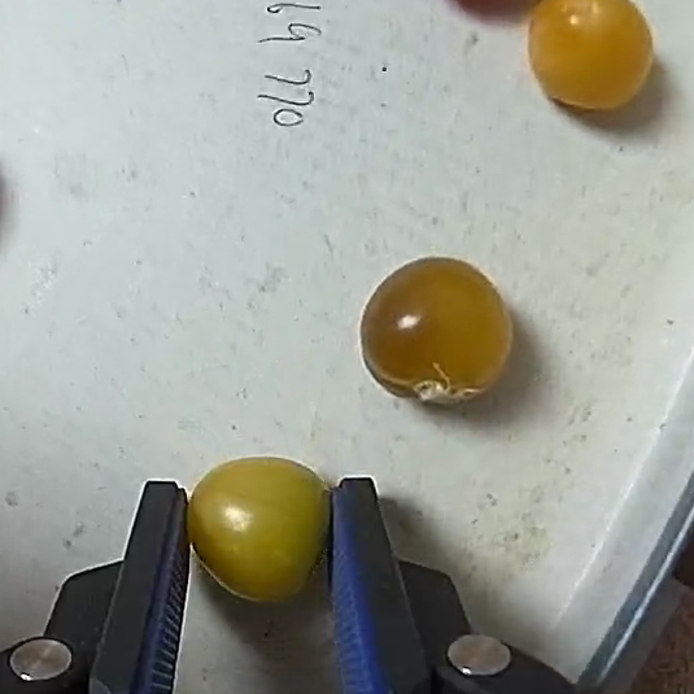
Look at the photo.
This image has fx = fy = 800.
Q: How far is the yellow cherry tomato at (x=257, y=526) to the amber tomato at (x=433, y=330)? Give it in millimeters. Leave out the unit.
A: 37
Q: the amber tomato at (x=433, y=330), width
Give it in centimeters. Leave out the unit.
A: 2.3
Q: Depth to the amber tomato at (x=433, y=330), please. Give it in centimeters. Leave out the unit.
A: 11.1
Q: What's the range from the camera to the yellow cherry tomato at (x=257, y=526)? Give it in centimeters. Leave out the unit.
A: 11.1
